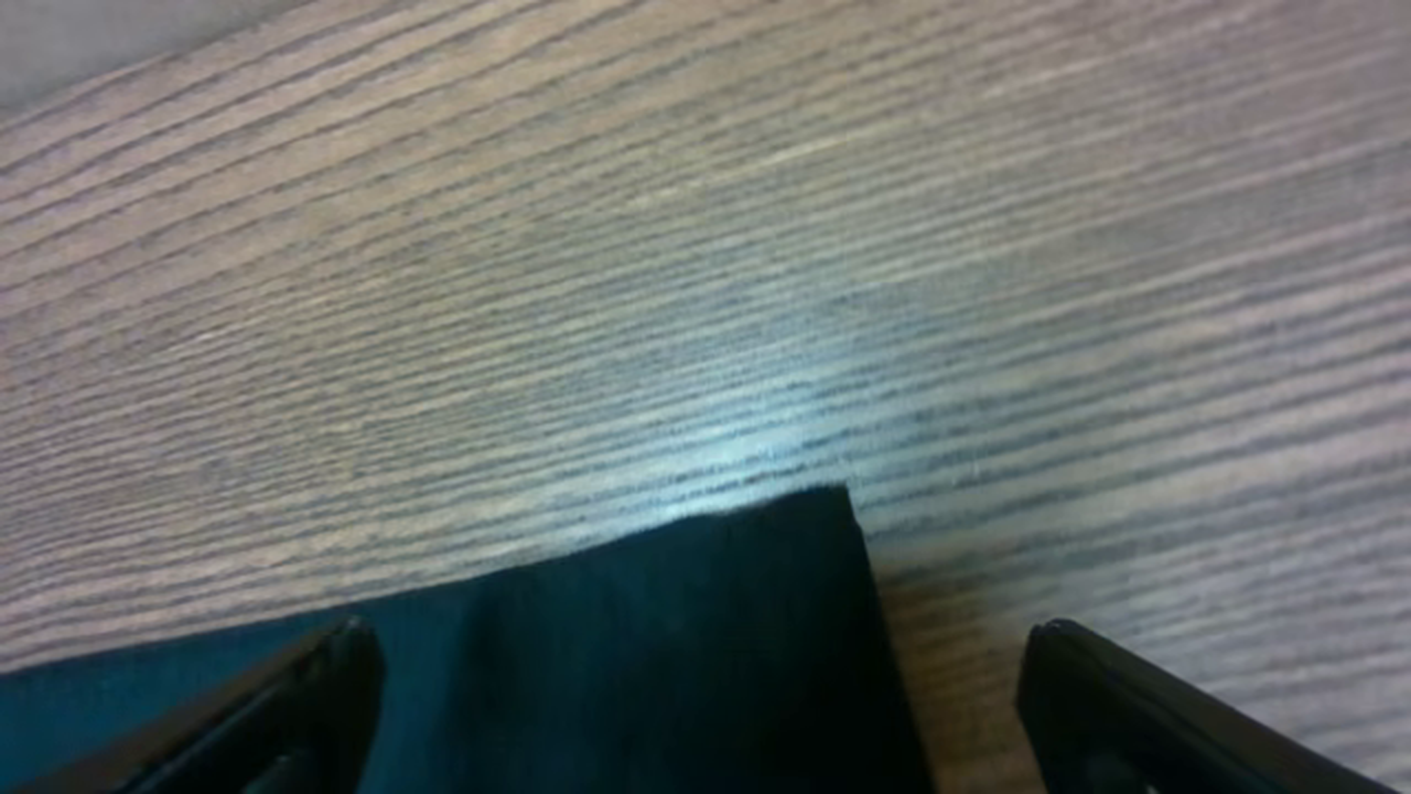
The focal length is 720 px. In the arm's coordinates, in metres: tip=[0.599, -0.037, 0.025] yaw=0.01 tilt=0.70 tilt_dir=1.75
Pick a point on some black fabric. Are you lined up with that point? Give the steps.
Black fabric: at (664, 662)
Spot straight below the gripper: (721, 641)
Gap right in the picture: about -0.009 m
Gap up in the picture: about -0.004 m
Picture right, in the arm's axes = (cos(yaw), sin(yaw)) = (cos(0.01), sin(0.01)) = (1.000, 0.010)
Picture up, in the arm's axes = (-sin(yaw), cos(yaw)) = (-0.010, 1.000)
Move = gap right * picture right + gap up * picture up = -0.009 * (1.000, 0.010) + (-0.004) * (-0.010, 1.000) = (-0.009, -0.004) m
New position = tip + move = (0.599, -0.037) + (-0.009, -0.004) = (0.590, -0.041) m
Length of the move = sqrt((-0.009)^2 + (-0.004)^2) = 0.010 m
Lined up (within 0.02 m)? 0.010 < 0.02, so yes
